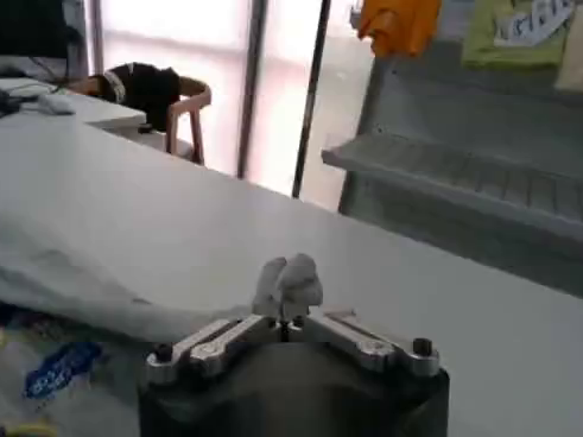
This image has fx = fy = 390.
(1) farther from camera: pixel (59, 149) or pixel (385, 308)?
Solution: pixel (59, 149)
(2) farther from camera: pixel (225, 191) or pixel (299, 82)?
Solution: pixel (299, 82)
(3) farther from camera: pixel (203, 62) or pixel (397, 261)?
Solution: pixel (203, 62)
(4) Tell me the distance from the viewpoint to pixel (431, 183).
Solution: around 1012 millimetres
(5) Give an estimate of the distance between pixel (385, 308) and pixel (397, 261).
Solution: around 105 millimetres
